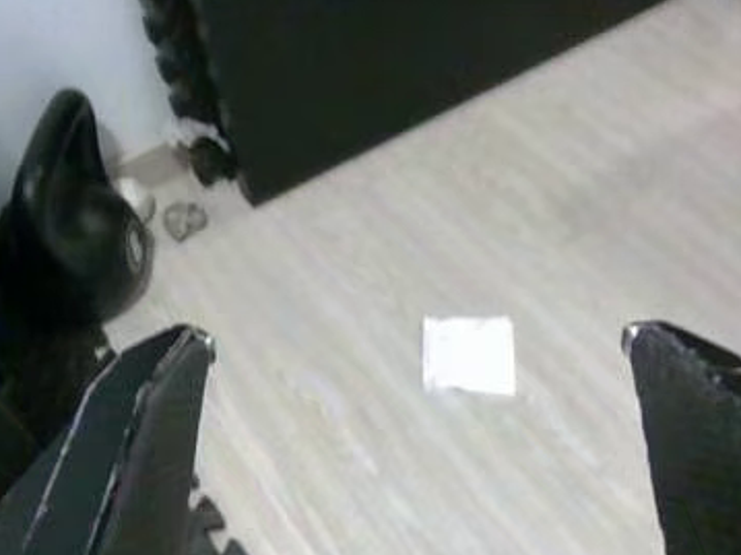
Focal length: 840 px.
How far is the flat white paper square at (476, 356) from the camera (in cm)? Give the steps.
Actual span: about 10.1 cm
Edge pixels: (422, 356), (514, 356)
Apparent span = 514 - 422 = 92 px
Depth = focal length * actual span / apparent span = 840 * 10.1 / 92 = 92.2 cm
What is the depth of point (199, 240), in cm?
104.4
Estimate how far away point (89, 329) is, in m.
0.960
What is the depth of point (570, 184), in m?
1.058
